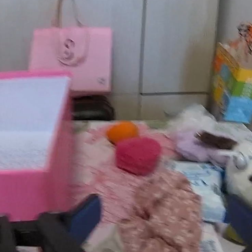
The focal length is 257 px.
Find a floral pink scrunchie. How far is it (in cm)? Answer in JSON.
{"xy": [165, 218], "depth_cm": 18.7}
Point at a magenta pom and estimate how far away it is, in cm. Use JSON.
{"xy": [138, 155], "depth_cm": 32.7}
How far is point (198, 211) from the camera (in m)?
0.19
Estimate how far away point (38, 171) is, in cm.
13.7
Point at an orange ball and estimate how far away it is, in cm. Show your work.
Location: (120, 131)
Opposite edges: (106, 137), (136, 125)
Apparent span = √((136 - 106)² + (137 - 125)²) = 32 px
Real span ≈ 5.1 cm
Depth = focal length × real span / apparent span = 257 × 5.1 / 32 = 41.0 cm
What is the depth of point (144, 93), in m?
1.15
